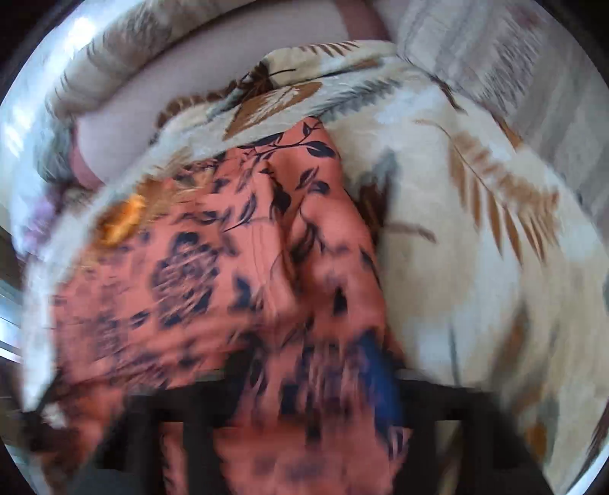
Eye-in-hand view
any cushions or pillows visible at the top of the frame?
Yes, along the top.
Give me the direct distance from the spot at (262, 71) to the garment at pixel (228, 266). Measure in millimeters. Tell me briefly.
About 304 mm, straight-line.
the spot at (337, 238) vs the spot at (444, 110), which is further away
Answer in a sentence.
The spot at (444, 110) is further.
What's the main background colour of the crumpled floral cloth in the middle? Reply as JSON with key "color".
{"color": "coral"}
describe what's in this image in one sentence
A patterned piece of fabric, loosely folded and crumpled, lies on a leaf-print cover with cushions behind it, and dark gripper parts blur across the bottom edge.
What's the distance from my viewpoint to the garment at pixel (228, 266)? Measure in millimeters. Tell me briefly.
About 166 mm.
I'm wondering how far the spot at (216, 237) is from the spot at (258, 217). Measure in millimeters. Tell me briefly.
About 39 mm apart.
